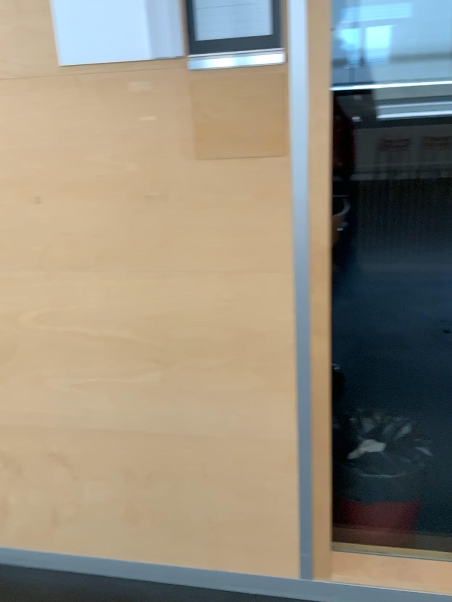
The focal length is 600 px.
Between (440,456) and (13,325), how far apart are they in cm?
177

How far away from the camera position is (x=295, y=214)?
1.43 m

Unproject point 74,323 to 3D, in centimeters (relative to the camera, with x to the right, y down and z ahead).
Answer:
(-41, 6, 164)

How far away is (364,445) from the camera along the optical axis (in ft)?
8.50

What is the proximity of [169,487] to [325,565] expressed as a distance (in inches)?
21.6

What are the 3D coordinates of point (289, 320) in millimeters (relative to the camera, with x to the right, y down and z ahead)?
(161, 49, 1530)

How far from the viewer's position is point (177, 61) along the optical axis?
1330 mm

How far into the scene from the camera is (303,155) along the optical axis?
1.41 meters

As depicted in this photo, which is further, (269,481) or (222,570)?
(222,570)

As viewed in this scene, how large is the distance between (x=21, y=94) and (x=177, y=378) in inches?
32.8

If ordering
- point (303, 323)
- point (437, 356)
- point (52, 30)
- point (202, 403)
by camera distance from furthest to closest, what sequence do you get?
1. point (437, 356)
2. point (202, 403)
3. point (303, 323)
4. point (52, 30)

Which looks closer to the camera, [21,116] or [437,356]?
[21,116]

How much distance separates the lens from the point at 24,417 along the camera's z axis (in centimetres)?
179

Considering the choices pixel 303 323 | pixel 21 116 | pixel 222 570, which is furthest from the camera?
pixel 222 570

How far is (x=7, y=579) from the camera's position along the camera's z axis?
1991mm

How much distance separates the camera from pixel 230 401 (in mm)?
1658

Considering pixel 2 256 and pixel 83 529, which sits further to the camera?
pixel 83 529

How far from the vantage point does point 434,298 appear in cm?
405

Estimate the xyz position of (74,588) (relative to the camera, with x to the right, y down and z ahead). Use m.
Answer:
(-0.48, 0.91, 1.93)

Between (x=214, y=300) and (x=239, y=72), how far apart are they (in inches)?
22.2

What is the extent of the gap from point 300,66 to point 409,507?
1.58 metres

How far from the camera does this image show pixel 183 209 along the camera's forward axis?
147cm

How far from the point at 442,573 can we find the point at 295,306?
99 cm
